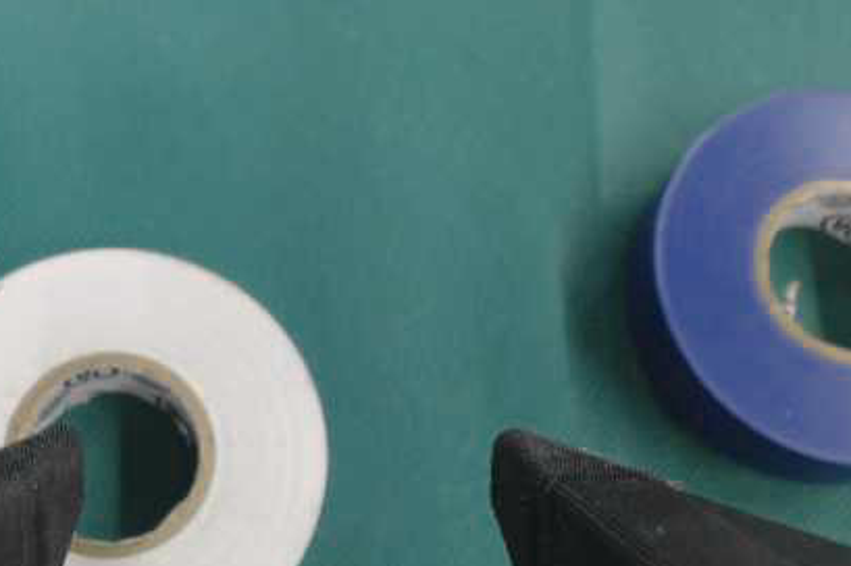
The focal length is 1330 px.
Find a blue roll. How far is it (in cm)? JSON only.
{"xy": [841, 165], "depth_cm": 25.0}
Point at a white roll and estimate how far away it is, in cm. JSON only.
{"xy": [84, 325], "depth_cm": 23.4}
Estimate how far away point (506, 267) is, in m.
0.263
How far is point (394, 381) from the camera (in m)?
0.255
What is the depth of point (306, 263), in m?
0.261
